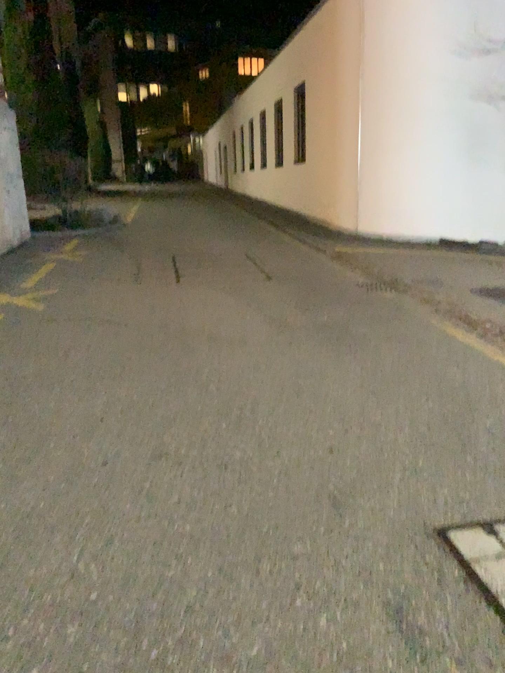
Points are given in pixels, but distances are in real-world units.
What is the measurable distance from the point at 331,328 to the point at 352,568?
9.89 feet

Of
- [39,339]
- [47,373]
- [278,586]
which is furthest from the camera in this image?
[39,339]

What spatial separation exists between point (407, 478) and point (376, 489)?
18 centimetres

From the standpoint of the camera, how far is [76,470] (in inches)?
103

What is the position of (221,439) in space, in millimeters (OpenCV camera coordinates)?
(-157, 566, 2891)

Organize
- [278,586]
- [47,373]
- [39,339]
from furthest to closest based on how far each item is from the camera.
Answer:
[39,339], [47,373], [278,586]

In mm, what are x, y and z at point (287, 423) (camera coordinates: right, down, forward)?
(193, 514, 3066)

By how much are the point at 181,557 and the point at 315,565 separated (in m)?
0.48

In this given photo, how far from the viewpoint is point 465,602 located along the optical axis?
1.81 meters

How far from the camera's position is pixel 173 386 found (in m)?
3.58

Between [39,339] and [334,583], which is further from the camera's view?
[39,339]

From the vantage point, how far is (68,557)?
2.04 meters

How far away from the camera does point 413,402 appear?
10.9ft

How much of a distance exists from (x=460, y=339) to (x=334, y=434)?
2074 millimetres

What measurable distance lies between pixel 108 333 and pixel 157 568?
2994mm

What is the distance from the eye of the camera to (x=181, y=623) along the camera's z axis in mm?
1726

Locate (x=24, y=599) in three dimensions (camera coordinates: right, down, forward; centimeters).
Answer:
(-75, 89, 185)

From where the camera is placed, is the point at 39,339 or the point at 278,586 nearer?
the point at 278,586

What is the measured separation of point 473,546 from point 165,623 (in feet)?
3.67

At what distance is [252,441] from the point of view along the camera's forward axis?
9.38 feet

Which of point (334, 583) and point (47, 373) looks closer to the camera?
point (334, 583)

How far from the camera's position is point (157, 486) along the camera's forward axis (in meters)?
2.47

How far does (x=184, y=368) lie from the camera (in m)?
3.91
